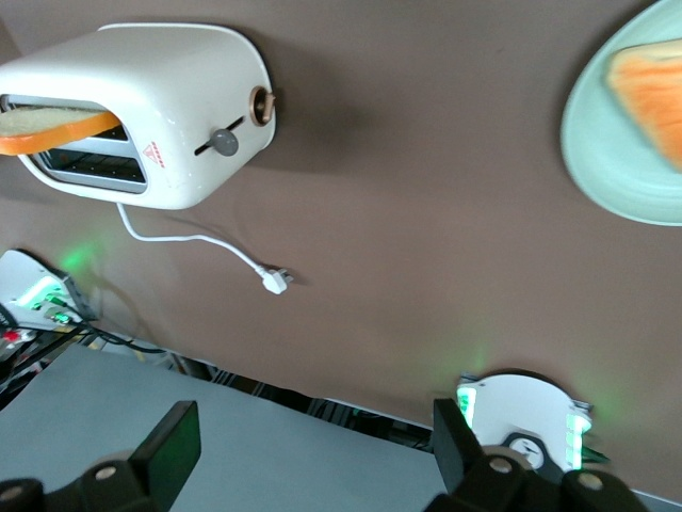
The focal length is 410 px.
Operator: Estimate depth: the toaster at column 161, row 106. Give it in centimetres.
Robot: Approximately 31.9 centimeters
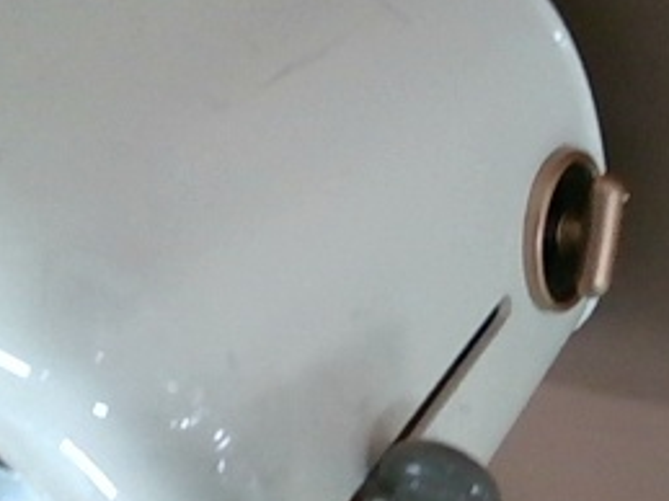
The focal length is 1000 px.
Operator: Estimate depth: the copper-coloured dial at column 574, row 231. Give it in centimetres.
Robot: Approximately 23.4 centimeters
